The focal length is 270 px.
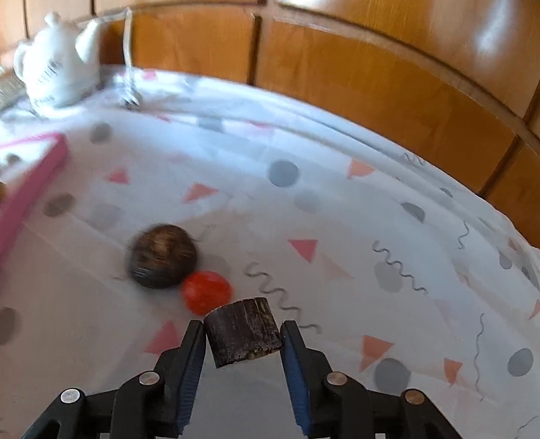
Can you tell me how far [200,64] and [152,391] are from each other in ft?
1.454

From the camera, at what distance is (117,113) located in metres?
0.267

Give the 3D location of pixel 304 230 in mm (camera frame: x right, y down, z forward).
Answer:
(30, 9, 226)

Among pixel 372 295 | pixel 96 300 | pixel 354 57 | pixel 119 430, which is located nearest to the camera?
pixel 119 430

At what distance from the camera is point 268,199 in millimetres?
242

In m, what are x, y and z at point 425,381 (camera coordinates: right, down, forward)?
(0.121, 0.113, 0.147)

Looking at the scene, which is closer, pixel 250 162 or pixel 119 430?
pixel 119 430

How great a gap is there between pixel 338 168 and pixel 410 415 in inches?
9.18

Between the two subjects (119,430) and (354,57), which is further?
(354,57)

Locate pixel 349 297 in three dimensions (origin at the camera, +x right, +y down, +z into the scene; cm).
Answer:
(6.0, 5.7, 18.8)

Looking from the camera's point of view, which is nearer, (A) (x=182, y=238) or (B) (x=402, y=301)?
(A) (x=182, y=238)

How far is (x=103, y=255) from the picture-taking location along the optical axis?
0.551 ft

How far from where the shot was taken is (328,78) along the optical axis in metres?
0.323

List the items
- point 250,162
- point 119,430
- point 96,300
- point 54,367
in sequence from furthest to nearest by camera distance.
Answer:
point 250,162
point 96,300
point 54,367
point 119,430

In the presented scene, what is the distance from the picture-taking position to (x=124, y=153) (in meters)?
0.251

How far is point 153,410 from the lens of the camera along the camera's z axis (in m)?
0.053

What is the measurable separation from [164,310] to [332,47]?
353mm

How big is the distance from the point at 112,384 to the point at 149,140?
0.242 meters

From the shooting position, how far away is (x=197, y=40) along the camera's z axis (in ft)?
1.134

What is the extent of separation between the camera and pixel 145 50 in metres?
0.379

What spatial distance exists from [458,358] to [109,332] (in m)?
0.272

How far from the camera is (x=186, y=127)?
268 mm

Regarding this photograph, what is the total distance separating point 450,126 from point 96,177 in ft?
1.399
